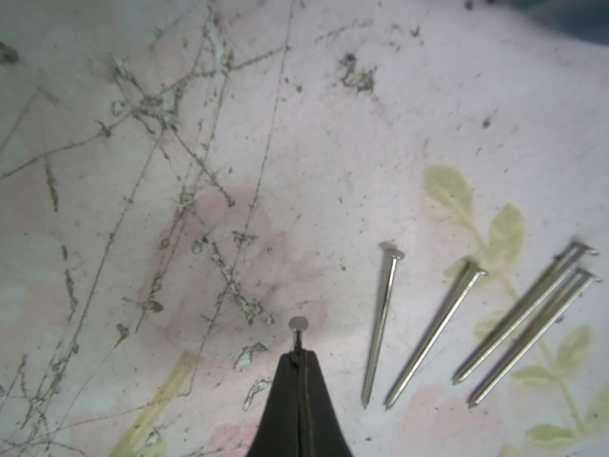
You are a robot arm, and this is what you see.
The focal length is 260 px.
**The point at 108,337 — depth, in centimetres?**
Roughly 10.6 cm

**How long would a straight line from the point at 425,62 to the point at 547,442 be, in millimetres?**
Roughly 182 mm

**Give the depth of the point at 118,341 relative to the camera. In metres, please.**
Roughly 0.107 m

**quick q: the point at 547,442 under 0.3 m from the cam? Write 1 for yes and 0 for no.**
1

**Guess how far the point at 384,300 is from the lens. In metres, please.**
Roughly 0.107 m

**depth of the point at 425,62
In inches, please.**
Roughly 3.3 in

